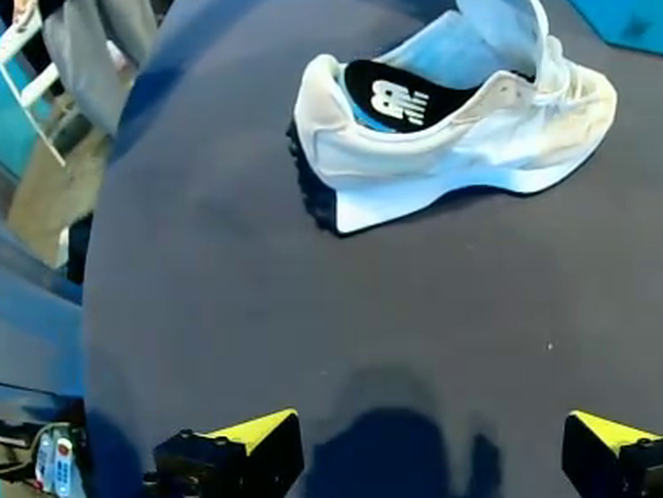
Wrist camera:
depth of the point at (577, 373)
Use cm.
Looks like 21.0 cm.
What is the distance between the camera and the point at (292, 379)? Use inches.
It's about 9.7 in away.
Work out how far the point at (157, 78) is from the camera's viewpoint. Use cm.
Depth: 41.9 cm.
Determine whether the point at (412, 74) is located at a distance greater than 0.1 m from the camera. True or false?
True.
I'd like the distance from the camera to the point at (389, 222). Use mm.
The camera is 280 mm from the point at (389, 222).
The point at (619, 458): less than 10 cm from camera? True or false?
True.
